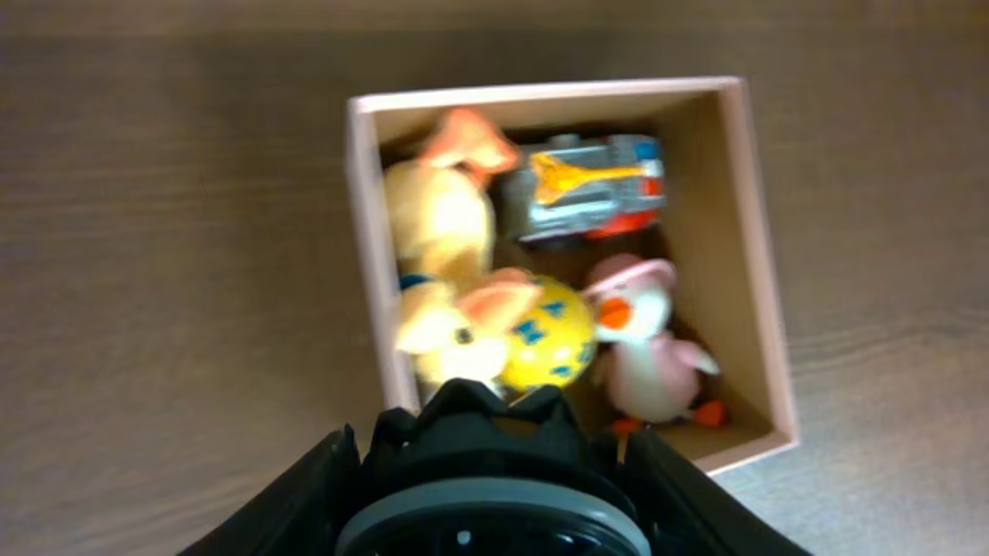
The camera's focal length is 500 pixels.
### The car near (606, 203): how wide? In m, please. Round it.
0.05 m

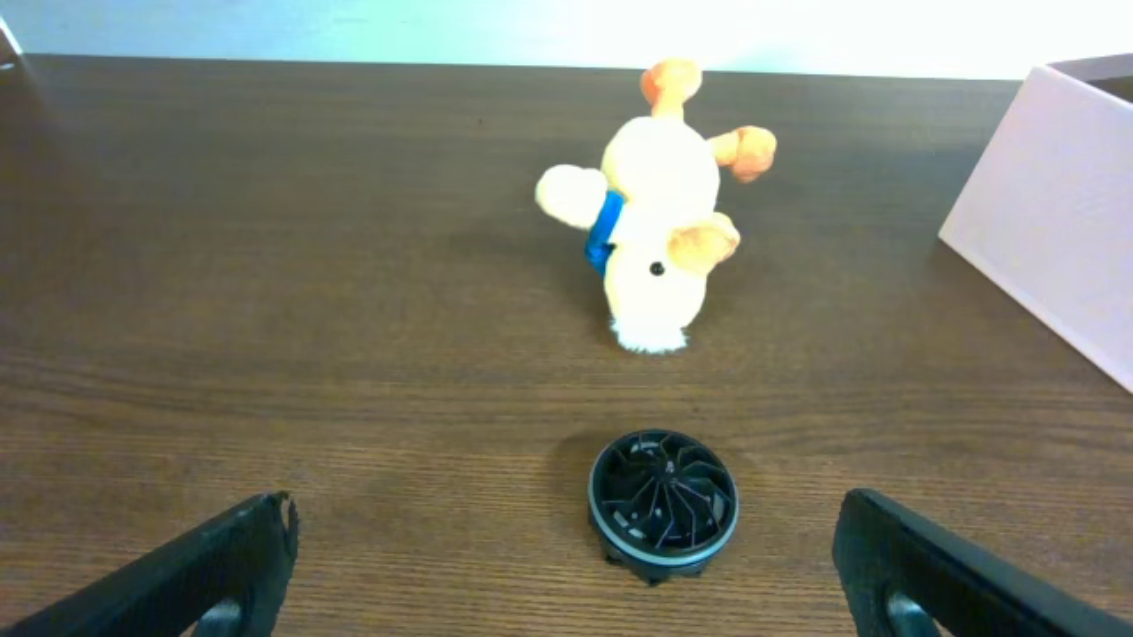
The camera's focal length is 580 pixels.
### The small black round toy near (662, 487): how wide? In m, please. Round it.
0.05 m

